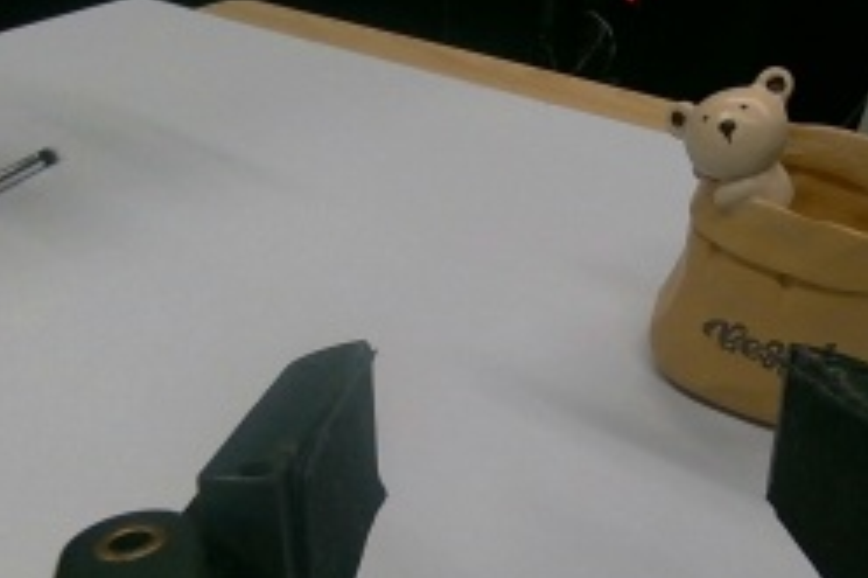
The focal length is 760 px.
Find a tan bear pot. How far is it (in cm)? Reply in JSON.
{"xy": [806, 274], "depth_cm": 21.2}
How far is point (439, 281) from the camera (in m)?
0.319
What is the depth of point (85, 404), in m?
0.260
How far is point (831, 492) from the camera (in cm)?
8.7
